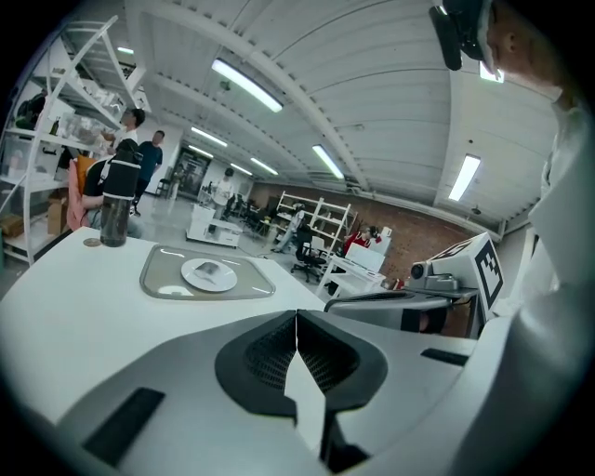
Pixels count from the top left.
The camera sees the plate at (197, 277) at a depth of 31 cm.
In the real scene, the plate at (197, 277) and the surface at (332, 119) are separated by 289 cm, point to point.
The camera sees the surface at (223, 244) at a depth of 264 cm.
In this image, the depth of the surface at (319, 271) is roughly 342 cm.
